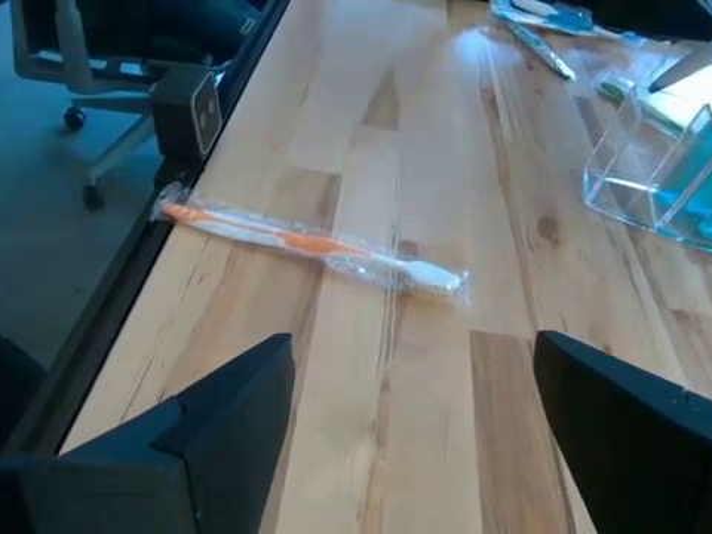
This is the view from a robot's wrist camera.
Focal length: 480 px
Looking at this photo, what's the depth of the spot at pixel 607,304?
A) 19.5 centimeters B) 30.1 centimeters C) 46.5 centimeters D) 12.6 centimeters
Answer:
B) 30.1 centimeters
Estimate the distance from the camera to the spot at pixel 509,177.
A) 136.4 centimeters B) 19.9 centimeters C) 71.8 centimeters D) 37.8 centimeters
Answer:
D) 37.8 centimeters
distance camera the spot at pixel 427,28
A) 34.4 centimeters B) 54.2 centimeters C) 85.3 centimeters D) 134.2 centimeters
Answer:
B) 54.2 centimeters
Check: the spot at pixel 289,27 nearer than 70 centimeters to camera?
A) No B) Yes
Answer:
B) Yes
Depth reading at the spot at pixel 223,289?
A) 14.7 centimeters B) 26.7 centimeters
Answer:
B) 26.7 centimeters
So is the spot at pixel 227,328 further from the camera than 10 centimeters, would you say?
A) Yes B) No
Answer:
A) Yes
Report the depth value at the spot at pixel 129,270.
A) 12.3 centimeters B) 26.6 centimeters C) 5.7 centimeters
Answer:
B) 26.6 centimeters
